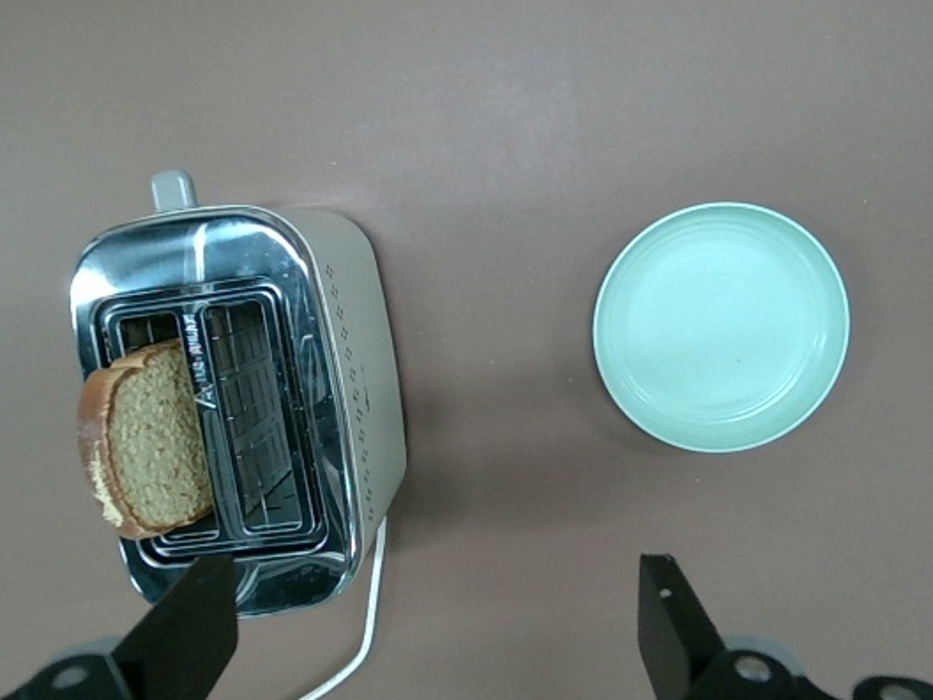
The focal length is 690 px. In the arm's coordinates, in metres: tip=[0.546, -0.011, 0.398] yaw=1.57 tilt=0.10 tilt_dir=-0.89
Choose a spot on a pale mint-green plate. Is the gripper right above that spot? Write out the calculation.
Pale mint-green plate: pixel (721, 311)
Spot straight below the gripper: (507, 312)
Offset right in the image: about 0.173 m
Offset up in the image: about -0.001 m
Image right, in the arm's axes = (cos(yaw), sin(yaw)) = (cos(1.57), sin(1.57)) = (0.001, 1.000)
Image up, in the arm's axes = (-sin(yaw), cos(yaw)) = (-1.000, 0.001)
Move = offset right * image right + offset up * image up = 0.173 * (0.001, 1.000) + (-0.001) * (-1.000, 0.001) = (0.001, 0.173) m
Goal = tip + move = (0.546, -0.011) + (0.001, 0.173) = (0.547, 0.162) m
Length of the move = sqrt(0.001^2 + 0.173^2) = 0.173 m
Lined up (within 0.02 m)? 0.173 >= 0.02, so no
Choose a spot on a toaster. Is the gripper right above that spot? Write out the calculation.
Toaster: pixel (271, 303)
Spot straight below the gripper: (507, 312)
Offset right in the image: about -0.127 m
Offset up in the image: about 0.035 m
Image right, in the arm's axes = (cos(yaw), sin(yaw)) = (cos(1.57), sin(1.57)) = (0.001, 1.000)
Image up, in the arm's axes = (-sin(yaw), cos(yaw)) = (-1.000, 0.001)
Move = offset right * image right + offset up * image up = -0.127 * (0.001, 1.000) + 0.035 * (-1.000, 0.001) = (-0.035, -0.127) m
Goal = tip + move = (0.546, -0.011) + (-0.035, -0.127) = (0.511, -0.138) m
Length of the move = sqrt((-0.035)^2 + (-0.127)^2) = 0.132 m
Lined up (within 0.02 m)? 0.132 >= 0.02, so no
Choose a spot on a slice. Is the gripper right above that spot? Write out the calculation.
Slice: pixel (136, 418)
Spot straight below the gripper: (507, 312)
Offset right in the image: about -0.198 m
Offset up in the image: about -0.025 m
Image right, in the arm's axes = (cos(yaw), sin(yaw)) = (cos(1.57), sin(1.57)) = (0.001, 1.000)
Image up, in the arm's axes = (-sin(yaw), cos(yaw)) = (-1.000, 0.001)
Move = offset right * image right + offset up * image up = -0.198 * (0.001, 1.000) + (-0.025) * (-1.000, 0.001) = (0.025, -0.198) m
Goal = tip + move = (0.546, -0.011) + (0.025, -0.198) = (0.571, -0.209) m
Length of the move = sqrt(0.025^2 + (-0.198)^2) = 0.200 m
Lined up (within 0.02 m)? 0.200 >= 0.02, so no
